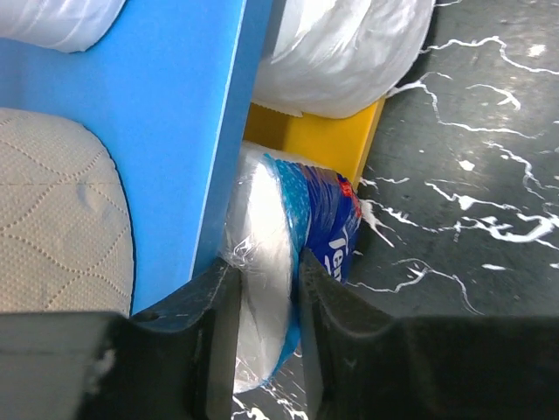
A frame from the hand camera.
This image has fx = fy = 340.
From the camera's point of view, is the point at [160, 200] or the point at [39, 72] farther away? The point at [39, 72].
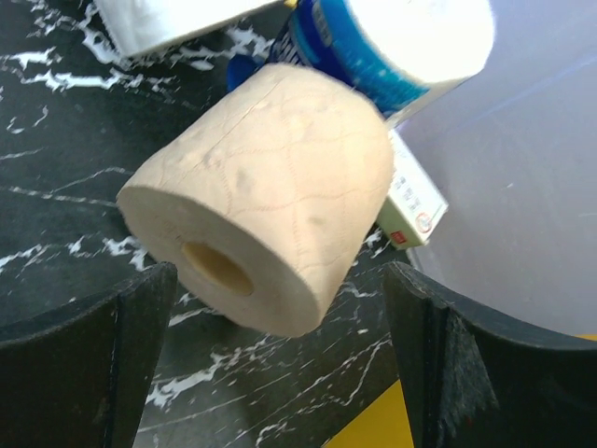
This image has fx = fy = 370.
From the camera's point of view, is the point at [315, 316] or the point at [520, 224] farther away? The point at [520, 224].
